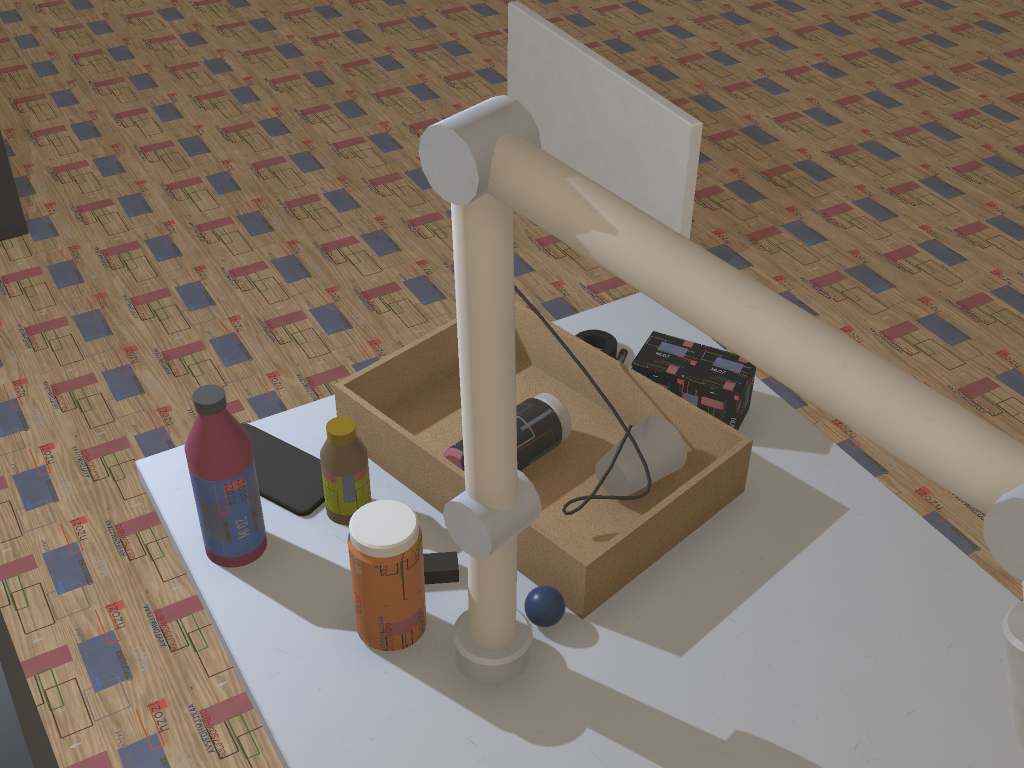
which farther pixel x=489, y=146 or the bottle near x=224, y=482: The bottle near x=224, y=482.
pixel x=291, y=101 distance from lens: 387.9 centimetres.
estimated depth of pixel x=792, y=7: 452.8 centimetres.
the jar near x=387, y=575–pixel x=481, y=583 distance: 8.7 centimetres.
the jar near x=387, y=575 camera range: 109.7 centimetres.
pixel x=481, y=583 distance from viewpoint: 107.6 centimetres.
